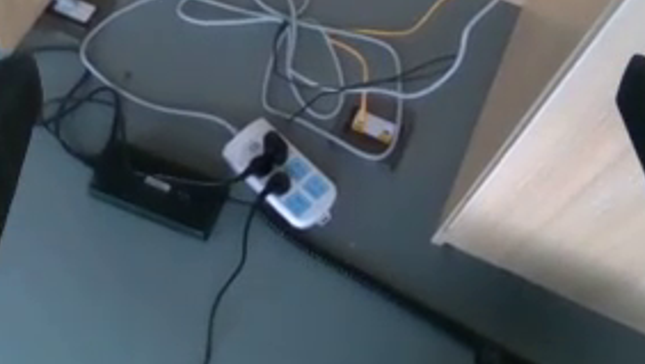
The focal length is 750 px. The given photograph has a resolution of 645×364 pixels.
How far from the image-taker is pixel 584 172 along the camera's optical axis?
0.774m

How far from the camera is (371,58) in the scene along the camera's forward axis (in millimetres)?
1163

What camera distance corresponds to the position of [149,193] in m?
1.042

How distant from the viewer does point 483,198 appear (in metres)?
0.896

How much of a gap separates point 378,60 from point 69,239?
20.30 inches

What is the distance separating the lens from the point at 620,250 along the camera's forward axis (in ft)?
2.902

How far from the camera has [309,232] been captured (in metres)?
1.077

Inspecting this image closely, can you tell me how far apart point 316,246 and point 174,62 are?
0.343 metres

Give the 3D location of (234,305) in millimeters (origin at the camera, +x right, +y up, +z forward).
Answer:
(-115, -161, 1033)

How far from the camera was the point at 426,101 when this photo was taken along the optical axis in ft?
3.796

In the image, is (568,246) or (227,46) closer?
(568,246)

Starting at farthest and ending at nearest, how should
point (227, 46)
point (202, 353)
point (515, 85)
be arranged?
point (227, 46), point (202, 353), point (515, 85)

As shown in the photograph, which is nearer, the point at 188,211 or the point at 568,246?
the point at 568,246

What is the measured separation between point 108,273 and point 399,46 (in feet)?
1.770

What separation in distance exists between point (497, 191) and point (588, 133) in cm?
16.9

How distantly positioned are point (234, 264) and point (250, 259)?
0.074 feet

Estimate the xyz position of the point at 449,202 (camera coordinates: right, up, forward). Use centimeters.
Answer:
(17.7, -2.7, 108.8)

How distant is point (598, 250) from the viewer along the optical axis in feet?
2.964

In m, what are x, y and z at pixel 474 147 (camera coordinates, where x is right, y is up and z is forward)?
(0.205, 0.047, 1.049)

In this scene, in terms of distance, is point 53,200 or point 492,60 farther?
point 492,60

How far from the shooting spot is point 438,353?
1.047 m

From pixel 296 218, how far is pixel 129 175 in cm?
23.6

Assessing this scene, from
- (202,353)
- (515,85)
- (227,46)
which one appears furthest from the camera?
(227,46)
